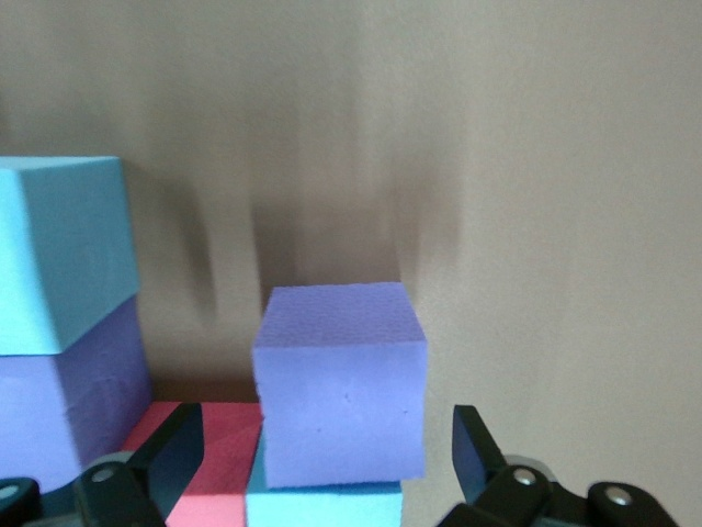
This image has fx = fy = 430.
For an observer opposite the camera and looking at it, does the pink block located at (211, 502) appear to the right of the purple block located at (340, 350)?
Yes.
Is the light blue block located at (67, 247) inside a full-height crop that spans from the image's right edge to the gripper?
No.
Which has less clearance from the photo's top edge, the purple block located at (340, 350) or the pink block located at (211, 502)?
The purple block.
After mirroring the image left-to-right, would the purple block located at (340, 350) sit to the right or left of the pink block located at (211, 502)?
Left.
